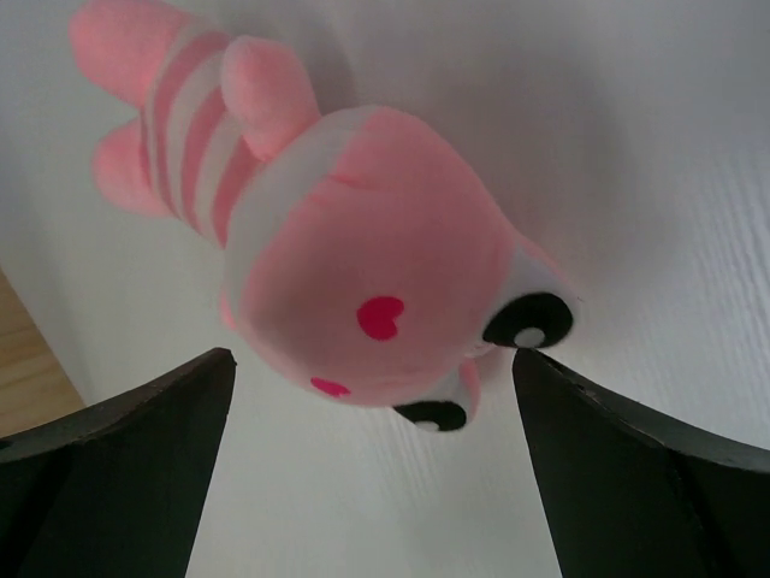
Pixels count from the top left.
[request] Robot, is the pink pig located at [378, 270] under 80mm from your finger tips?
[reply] yes
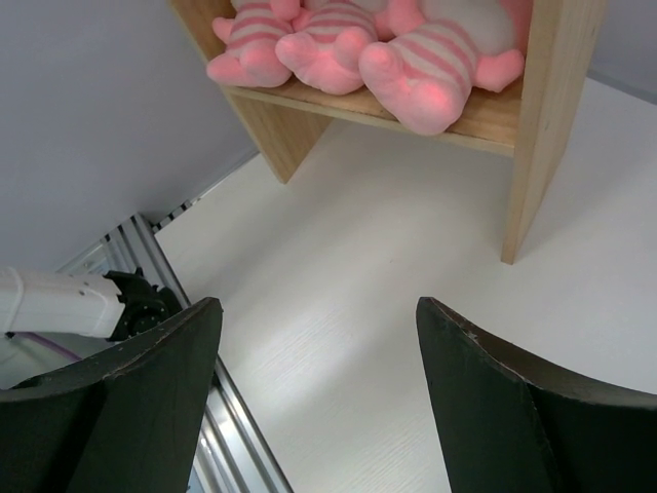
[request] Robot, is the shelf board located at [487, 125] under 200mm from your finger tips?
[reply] no
